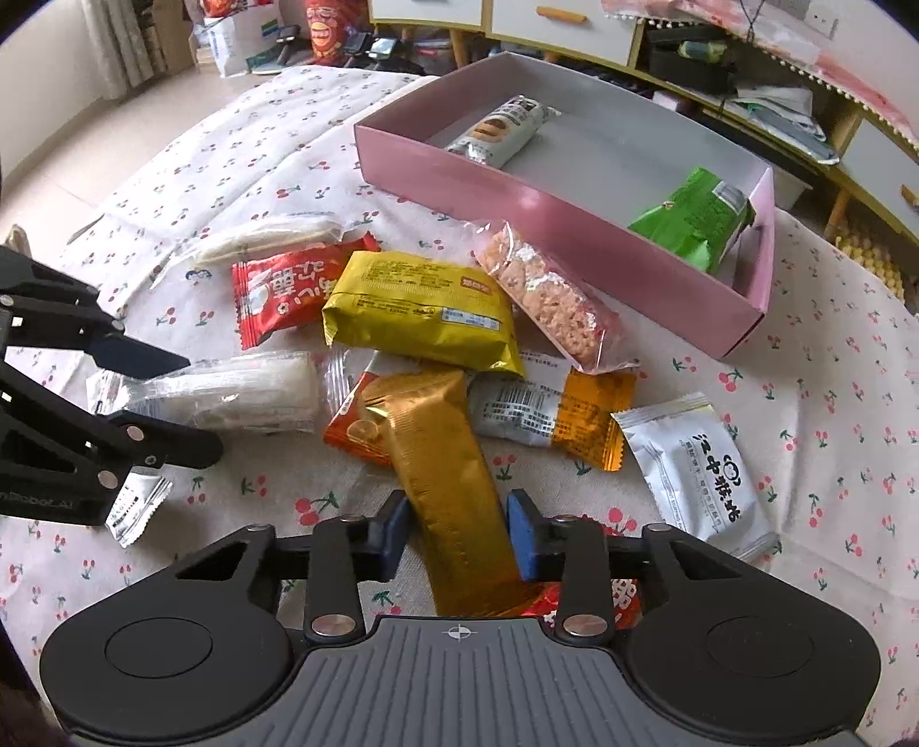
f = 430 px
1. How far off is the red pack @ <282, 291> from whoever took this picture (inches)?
The camera is 7 in from the red pack @ <282, 291>.
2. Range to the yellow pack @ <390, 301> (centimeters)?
Around 16 cm.
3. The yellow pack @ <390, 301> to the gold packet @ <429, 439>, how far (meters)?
Close to 0.06 m.
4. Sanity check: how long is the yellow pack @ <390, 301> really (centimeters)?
It's about 7 cm long.
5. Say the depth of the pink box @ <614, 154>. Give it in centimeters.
Approximately 28 cm.
